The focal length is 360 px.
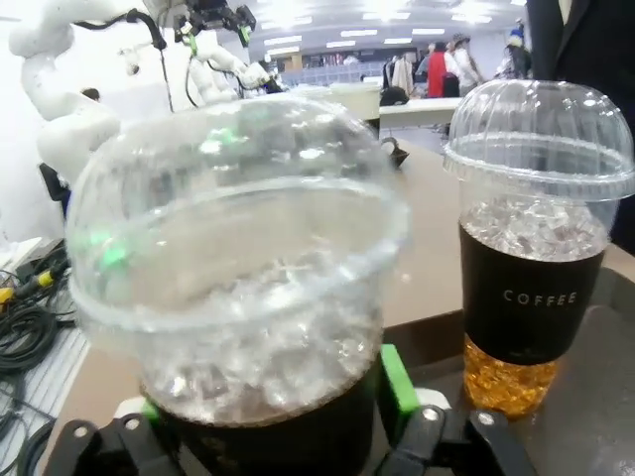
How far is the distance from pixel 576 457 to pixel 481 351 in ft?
0.274

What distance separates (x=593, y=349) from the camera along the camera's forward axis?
0.185 metres

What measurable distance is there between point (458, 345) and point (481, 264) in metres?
0.122

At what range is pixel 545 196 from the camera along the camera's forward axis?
0.338ft

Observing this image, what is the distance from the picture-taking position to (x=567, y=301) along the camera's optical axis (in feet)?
0.397

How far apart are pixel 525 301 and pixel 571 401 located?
10.0cm

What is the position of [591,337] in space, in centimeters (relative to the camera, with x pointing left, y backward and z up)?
(-19.7, -19.4, -6.2)

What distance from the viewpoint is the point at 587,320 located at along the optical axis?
209 mm

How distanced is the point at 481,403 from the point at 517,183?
12.7cm

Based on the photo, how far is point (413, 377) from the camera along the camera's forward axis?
22.6 centimetres

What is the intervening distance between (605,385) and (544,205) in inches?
5.80

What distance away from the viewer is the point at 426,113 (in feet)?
5.248

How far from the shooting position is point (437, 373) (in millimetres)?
223

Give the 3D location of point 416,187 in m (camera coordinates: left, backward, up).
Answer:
(-0.180, -0.593, 0.104)

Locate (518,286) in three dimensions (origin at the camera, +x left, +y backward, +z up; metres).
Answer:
(-0.082, -0.127, -0.015)

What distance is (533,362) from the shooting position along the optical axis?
14.2 cm

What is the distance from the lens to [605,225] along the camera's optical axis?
0.104 meters
